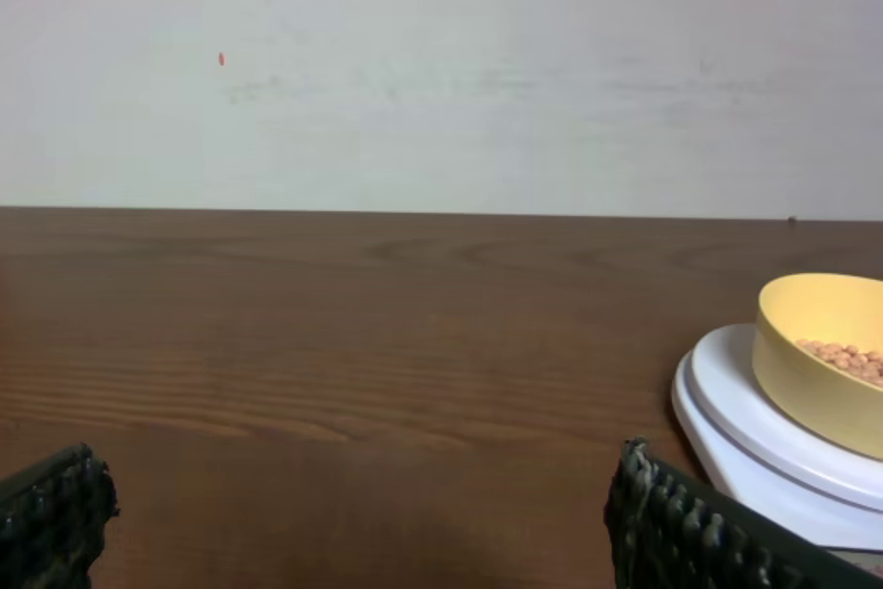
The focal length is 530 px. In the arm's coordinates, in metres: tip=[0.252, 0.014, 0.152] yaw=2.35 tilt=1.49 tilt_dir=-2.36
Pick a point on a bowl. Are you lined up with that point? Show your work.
Bowl: at (823, 308)
Where the gripper would land if lowered vertically: below the picture
Gap right in the picture ≈ 0.270 m
Gap up in the picture ≈ 0.197 m
Picture right, in the arm's axes = (cos(yaw), sin(yaw)) = (cos(2.35), sin(2.35)) = (-0.703, 0.711)
Picture up, in the arm's axes = (-sin(yaw), cos(yaw)) = (-0.711, -0.703)
Move = gap right × picture right + gap up × picture up = 0.270 × (-0.703, 0.711) + 0.197 × (-0.711, -0.703) = (-0.330, 0.053) m
Target = tip + move = (0.252, 0.014) + (-0.330, 0.053) = (-0.078, 0.067) m
Distance to move = √((-0.330)² + 0.053²) = 0.334 m
Lined up (within 0.02 m)? 0.334 ≥ 0.02, so no
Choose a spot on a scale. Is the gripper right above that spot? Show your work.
Scale: at (805, 481)
Where the gripper would land if lowered vertically: below the picture
Gap right in the picture ≈ 0.212 m
Gap up in the picture ≈ 0.107 m
Picture right, in the arm's axes = (cos(yaw), sin(yaw)) = (cos(2.35), sin(2.35)) = (-0.703, 0.711)
Picture up, in the arm's axes = (-sin(yaw), cos(yaw)) = (-0.711, -0.703)
Move = gap right × picture right + gap up × picture up = 0.212 × (-0.703, 0.711) + 0.107 × (-0.711, -0.703) = (-0.225, 0.076) m
Target = tip + move = (0.252, 0.014) + (-0.225, 0.076) = (0.027, 0.090) m
Distance to move = √((-0.225)² + 0.076²) = 0.237 m
Lined up (within 0.02 m)? 0.237 ≥ 0.02, so no
